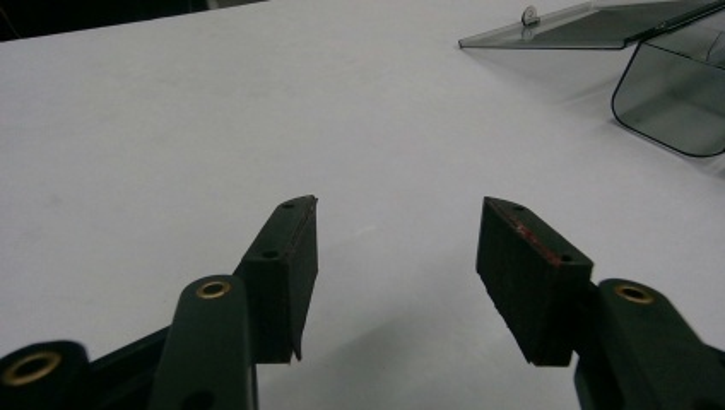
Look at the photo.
### How far away does point (453, 135) sit from the point where this was shot?
208mm

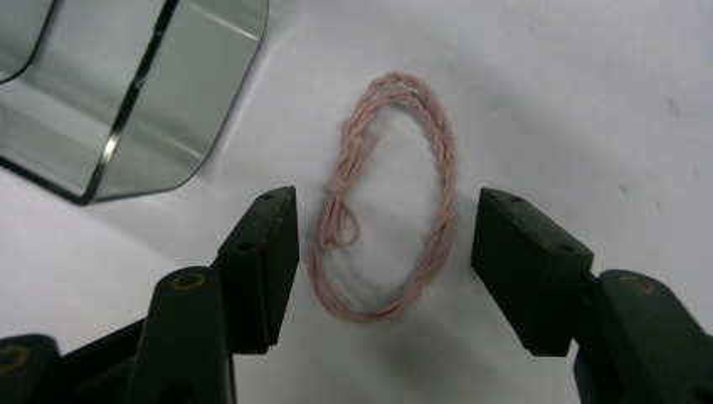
### How far away does point (348, 223) sit from the point where this was shot?
112mm

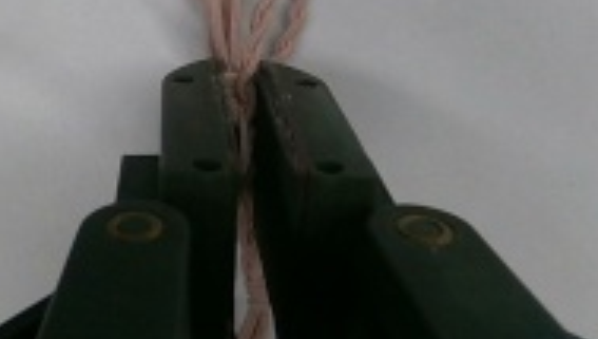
### How far away does point (112, 226) sit from the point where this was shot?
68mm

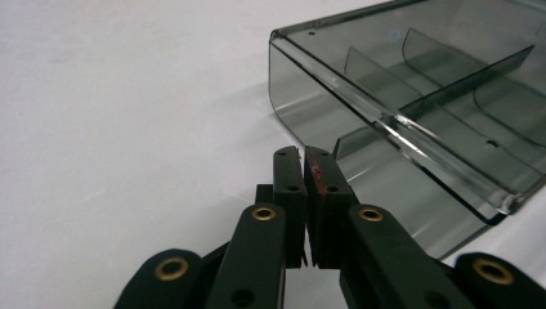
### How far away does point (285, 113) sit from the point where this was shot?
160mm

